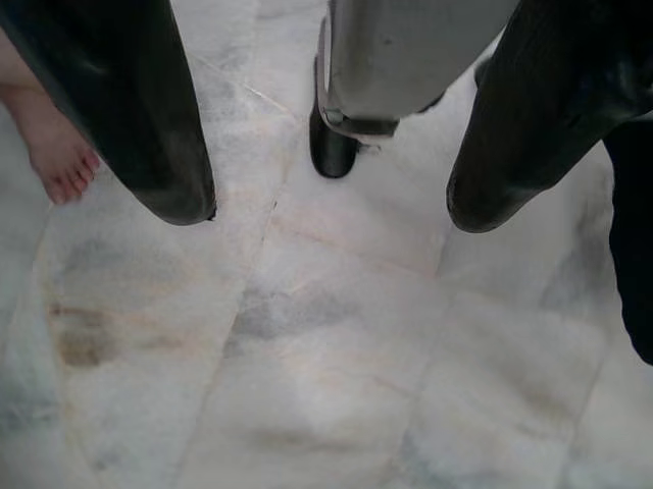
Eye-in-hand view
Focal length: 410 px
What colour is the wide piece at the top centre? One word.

Grey

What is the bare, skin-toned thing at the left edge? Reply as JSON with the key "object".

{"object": "foot"}

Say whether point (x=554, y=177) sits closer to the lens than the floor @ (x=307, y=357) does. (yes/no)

Yes.

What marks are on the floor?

The floor has cloudy grey patches, thin lines and some brownish stains.

